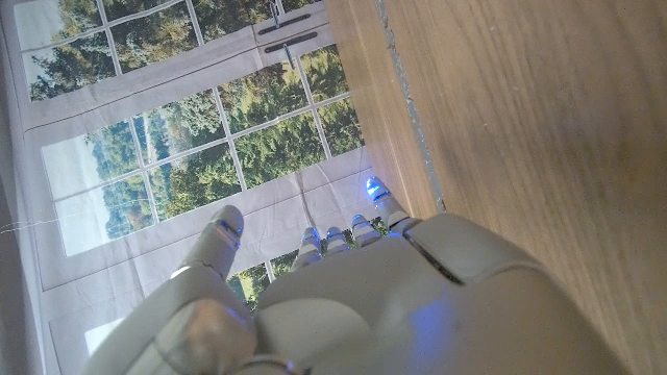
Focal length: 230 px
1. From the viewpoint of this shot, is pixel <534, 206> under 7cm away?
No.
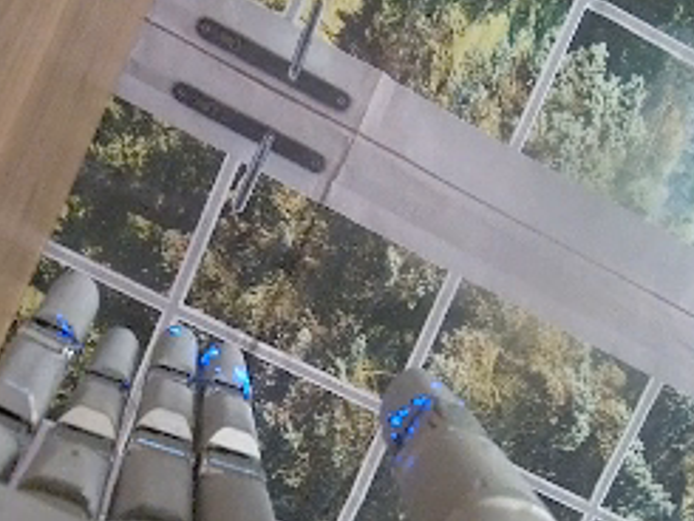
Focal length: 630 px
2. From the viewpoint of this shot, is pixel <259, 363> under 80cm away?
Yes.
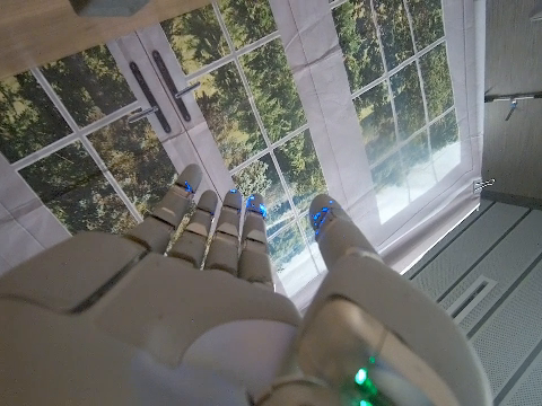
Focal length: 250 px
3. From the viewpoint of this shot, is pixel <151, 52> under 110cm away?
Yes.
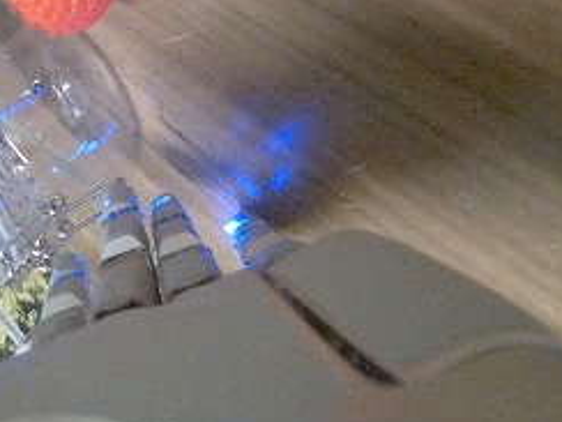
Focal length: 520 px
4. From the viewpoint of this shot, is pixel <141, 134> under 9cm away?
No.
